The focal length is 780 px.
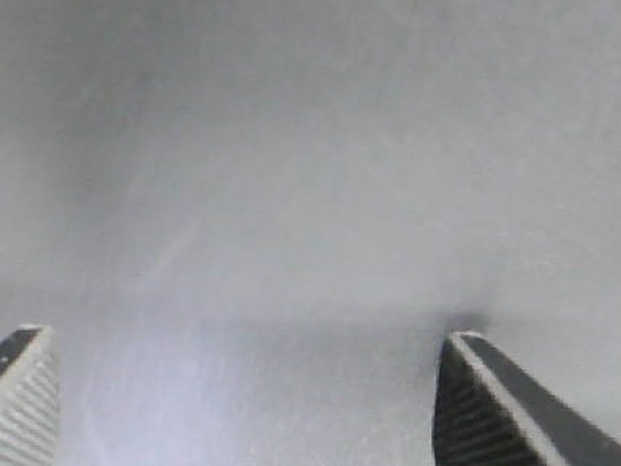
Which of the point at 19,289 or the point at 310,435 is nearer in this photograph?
the point at 19,289

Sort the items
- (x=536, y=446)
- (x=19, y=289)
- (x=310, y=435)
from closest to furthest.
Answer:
(x=536, y=446), (x=19, y=289), (x=310, y=435)

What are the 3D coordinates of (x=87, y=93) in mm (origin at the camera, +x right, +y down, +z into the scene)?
(-31, -20, 107)

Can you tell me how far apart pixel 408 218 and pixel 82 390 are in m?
0.075

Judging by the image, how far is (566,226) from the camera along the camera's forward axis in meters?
0.118

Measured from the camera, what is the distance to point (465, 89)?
10.3 cm

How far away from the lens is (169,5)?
98mm

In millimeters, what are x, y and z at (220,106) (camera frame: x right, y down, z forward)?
(-13, -18, 107)

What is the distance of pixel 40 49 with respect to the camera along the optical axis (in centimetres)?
10.2

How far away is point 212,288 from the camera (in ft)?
0.426

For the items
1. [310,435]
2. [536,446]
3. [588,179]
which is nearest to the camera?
[536,446]

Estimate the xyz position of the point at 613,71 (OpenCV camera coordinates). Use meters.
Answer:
(0.038, -0.021, 0.101)

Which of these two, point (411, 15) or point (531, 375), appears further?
point (531, 375)

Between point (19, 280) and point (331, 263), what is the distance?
54 millimetres

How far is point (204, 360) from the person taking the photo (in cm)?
14.3

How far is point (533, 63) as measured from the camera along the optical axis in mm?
100

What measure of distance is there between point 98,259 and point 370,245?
45 mm

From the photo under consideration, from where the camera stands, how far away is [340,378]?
146 mm

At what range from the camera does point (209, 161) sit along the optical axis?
4.44 inches

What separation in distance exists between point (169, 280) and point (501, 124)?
0.194 ft

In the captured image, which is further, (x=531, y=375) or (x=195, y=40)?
(x=531, y=375)

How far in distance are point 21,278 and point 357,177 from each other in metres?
0.061

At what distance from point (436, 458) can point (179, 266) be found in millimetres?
53
